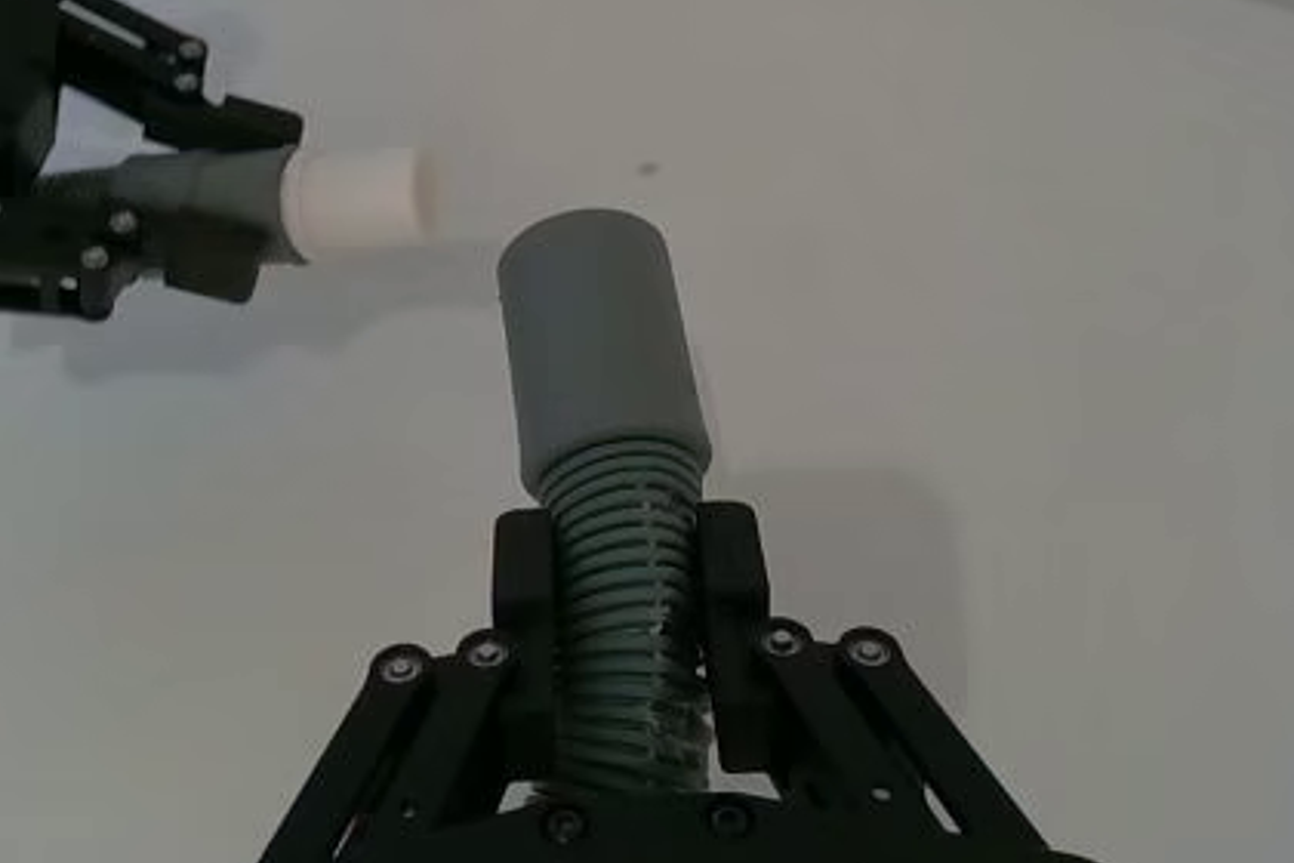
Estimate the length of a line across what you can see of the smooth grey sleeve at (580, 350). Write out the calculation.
Actual size ≈ 2.6 cm
Edges: (510, 359), (684, 337)
Size in the image = sqrt((684 - 510)^2 + (359 - 337)^2) = 175 px
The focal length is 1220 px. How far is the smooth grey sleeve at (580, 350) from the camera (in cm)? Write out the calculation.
Distance from the camera = focal length * actual size / size in the image = 1220 * 2.6 / 175 = 18.1 cm
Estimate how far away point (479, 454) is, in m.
0.293
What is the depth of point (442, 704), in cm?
14.0
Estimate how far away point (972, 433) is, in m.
0.294
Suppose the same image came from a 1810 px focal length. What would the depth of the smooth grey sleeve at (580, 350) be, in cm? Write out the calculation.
Distance from the camera = focal length * actual size / size in the image = 1810 * 2.6 / 175 = 26.9 cm
